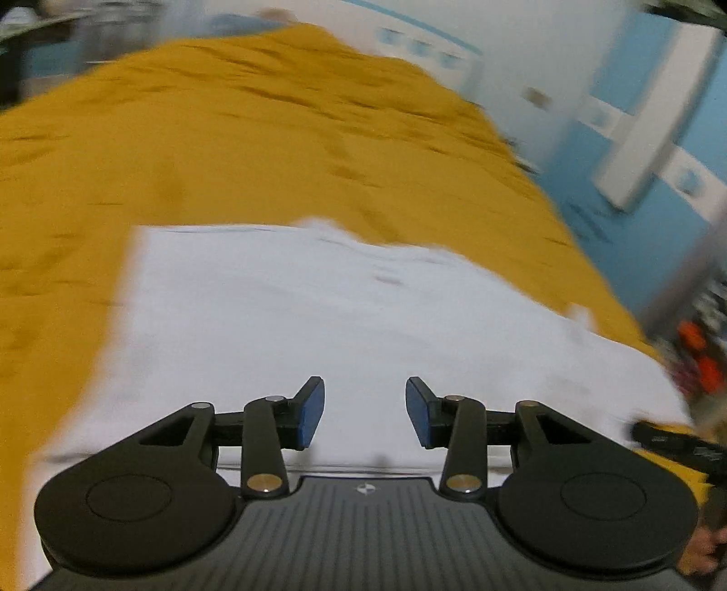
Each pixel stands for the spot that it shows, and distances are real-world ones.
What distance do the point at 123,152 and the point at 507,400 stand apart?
57.9 cm

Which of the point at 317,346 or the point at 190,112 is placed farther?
the point at 190,112

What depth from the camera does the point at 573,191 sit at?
1.76 meters

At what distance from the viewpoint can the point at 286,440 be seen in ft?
0.30

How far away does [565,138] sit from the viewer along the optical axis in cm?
180.5

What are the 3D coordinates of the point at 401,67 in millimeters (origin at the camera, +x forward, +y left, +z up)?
(1221, -163, 1031)

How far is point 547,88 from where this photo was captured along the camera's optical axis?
1.58m

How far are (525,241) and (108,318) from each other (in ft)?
2.15

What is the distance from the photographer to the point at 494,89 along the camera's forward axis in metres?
1.61

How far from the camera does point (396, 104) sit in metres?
1.08

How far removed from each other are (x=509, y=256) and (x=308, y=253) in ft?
1.14

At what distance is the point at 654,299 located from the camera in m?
1.24

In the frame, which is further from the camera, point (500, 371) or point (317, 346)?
point (500, 371)

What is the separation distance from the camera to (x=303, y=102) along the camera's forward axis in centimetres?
82.5

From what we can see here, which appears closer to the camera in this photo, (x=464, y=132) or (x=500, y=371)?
(x=500, y=371)

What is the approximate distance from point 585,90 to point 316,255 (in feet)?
7.74

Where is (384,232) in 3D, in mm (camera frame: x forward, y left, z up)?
(437, -25, 91)

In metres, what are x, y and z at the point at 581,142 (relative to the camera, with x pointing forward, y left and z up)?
(1.673, -1.397, 1.027)

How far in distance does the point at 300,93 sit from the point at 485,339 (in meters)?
0.92

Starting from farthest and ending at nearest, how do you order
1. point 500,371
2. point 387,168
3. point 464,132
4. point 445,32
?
point 445,32
point 464,132
point 387,168
point 500,371

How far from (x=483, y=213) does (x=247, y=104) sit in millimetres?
596

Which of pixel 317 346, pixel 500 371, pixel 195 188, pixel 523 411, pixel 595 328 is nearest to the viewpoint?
pixel 523 411

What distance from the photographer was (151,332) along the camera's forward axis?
207mm
